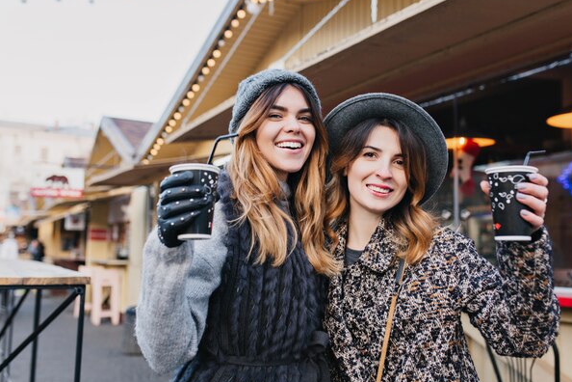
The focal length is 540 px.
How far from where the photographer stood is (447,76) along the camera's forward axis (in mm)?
5134

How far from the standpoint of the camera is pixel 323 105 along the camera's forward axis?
5.59m

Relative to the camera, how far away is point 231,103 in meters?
5.13

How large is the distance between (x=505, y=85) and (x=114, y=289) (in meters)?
9.06

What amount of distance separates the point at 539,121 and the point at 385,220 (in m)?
3.82

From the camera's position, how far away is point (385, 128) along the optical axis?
2.07 metres

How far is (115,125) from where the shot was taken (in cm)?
1260

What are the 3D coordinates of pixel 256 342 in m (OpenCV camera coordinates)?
(-0.09, 0.46, 1.67)

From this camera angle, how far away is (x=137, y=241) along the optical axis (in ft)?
41.1

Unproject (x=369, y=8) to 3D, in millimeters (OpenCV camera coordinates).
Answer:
(991, -2171, 6480)

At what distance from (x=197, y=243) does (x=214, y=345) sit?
0.33m

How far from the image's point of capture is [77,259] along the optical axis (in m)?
19.2

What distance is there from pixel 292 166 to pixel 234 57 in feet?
22.9

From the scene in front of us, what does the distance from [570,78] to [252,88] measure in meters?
3.47

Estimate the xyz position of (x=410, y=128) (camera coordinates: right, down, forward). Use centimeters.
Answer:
(48, -24, 209)

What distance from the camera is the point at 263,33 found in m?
8.21

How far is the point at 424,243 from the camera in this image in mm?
1875

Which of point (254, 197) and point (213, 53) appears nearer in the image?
point (254, 197)

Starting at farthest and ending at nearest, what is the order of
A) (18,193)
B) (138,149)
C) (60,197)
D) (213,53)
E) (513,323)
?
(18,193), (60,197), (138,149), (213,53), (513,323)

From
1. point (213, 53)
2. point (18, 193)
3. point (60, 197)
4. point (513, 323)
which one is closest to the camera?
point (513, 323)

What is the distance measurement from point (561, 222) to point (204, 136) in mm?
4010

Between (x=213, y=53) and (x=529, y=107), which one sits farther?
(x=213, y=53)

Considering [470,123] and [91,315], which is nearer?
[470,123]
